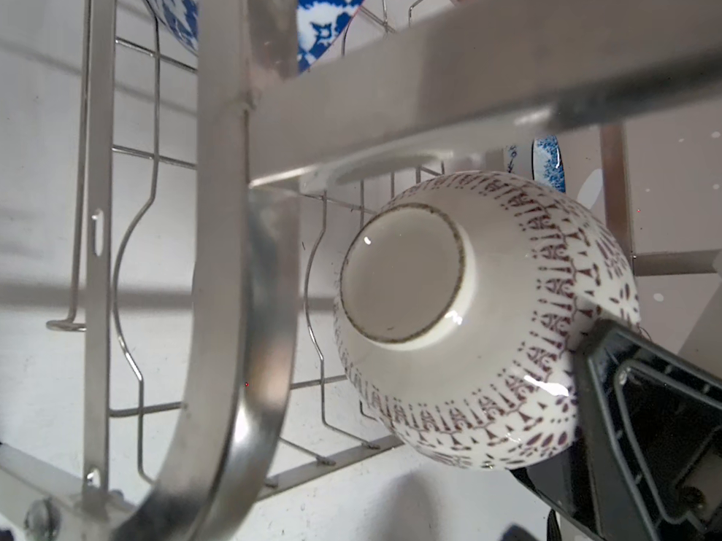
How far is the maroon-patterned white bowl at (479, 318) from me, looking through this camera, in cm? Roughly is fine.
roughly 17 centimetres

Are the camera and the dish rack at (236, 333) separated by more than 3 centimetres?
yes

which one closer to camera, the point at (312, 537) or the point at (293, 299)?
the point at (293, 299)

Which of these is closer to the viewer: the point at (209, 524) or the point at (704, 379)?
the point at (209, 524)

